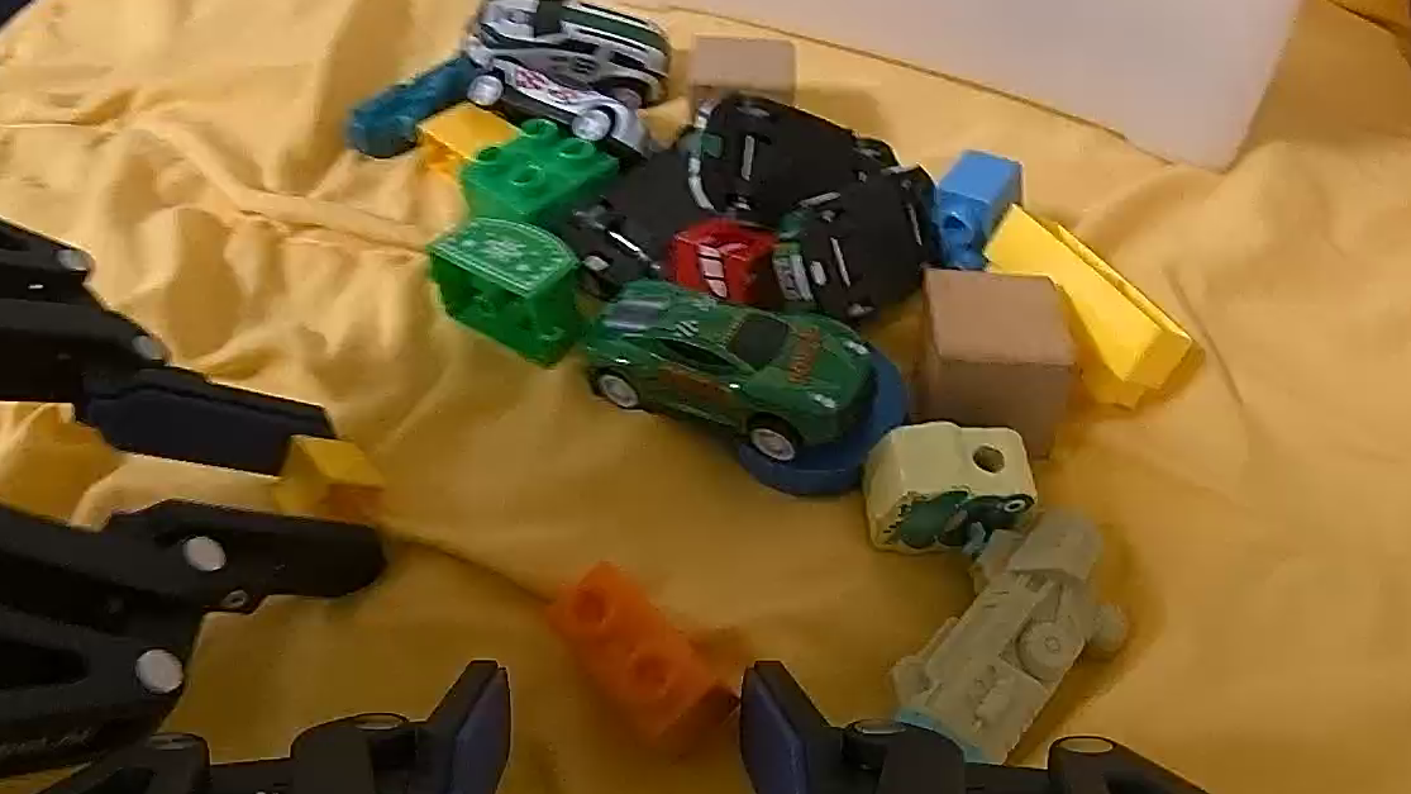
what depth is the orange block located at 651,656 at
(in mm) That's 160 mm.
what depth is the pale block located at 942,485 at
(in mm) That's 167 mm.
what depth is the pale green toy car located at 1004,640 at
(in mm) That's 154 mm.
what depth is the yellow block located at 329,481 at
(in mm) That's 183 mm.
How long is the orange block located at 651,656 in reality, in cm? 3.6 cm, roughly.
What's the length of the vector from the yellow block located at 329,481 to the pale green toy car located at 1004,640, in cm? It's about 13.2 cm.
